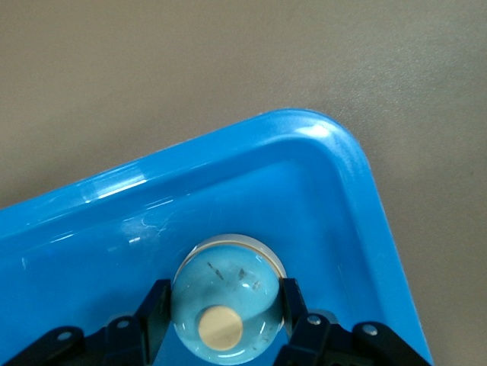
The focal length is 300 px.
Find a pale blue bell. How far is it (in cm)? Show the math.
Pixel: (226, 293)
Endpoints: (171, 297), (281, 301)
Apparent size = √((281 − 171)² + (301 − 297)²) = 110 px
Real size ≈ 5.3 cm
Distance from the camera = focal length × real size / apparent size = 300 × 5.3 / 110 = 14.5 cm
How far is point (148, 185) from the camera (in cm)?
14.4
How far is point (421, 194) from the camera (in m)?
0.164
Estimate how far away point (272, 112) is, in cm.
13.4
